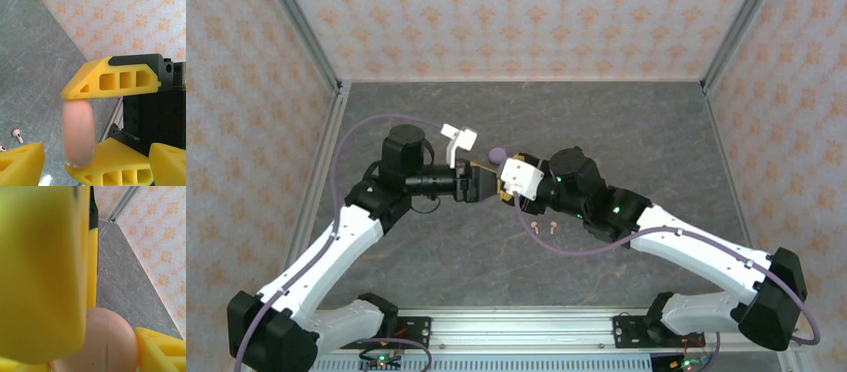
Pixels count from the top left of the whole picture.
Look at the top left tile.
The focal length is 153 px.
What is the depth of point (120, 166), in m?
0.103
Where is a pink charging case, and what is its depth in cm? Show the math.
Pixel: (80, 135)
Endpoints: (77, 100), (81, 167)
Size in the image = √((81 − 77)² + (167 − 100)²) = 67 px
True size ≈ 4.1 cm
Depth = focal length × true size ÷ size in the image = 153 × 4.1 ÷ 67 = 9.4 cm
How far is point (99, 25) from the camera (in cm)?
69.0
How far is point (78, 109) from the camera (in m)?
0.091
